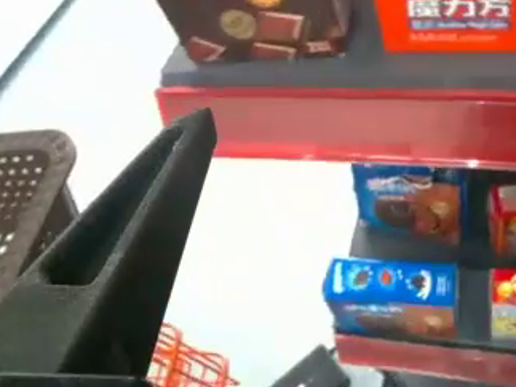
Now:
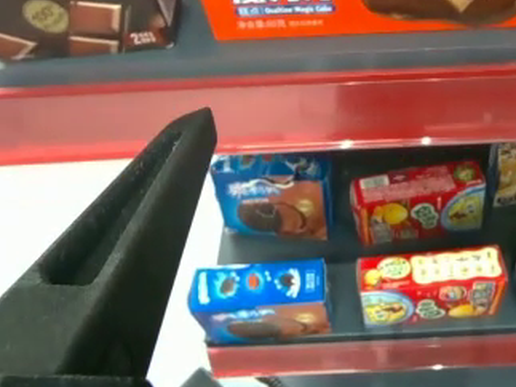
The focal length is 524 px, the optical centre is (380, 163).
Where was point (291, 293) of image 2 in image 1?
[421, 294]
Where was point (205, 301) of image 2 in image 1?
[338, 290]
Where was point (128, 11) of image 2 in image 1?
[309, 22]
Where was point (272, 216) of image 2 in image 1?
[406, 214]
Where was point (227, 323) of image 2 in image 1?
[356, 314]
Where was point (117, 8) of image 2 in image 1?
[299, 19]
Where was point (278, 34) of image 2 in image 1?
[448, 48]
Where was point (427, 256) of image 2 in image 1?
out of view
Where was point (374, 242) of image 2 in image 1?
[508, 252]
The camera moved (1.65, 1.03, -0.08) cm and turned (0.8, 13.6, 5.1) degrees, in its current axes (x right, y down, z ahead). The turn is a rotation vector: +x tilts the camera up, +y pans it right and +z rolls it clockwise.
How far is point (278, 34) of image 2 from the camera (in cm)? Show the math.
Same point in image 1: (448, 48)
Lens distortion: small
Without the rotation = (448, 48) rotated by (-0.8, -13.6, -5.1) degrees = (313, 56)
Parallax in x = 313 - 278 = 35 px
Pixels from centre = 313 - 380 = -67 px
Depth = (focal length · move right - pixels from centre · move ahead) / parallax = (524 · 1.65 - (-67) · (-0.08)) / 35 = (864.6 - 5.36) / 35 = 859.24 / 35 = 24.5 cm
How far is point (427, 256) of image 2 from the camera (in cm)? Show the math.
Same point in image 1: out of view, so can't triangulate
Depth by eye ≈ 51.0 cm
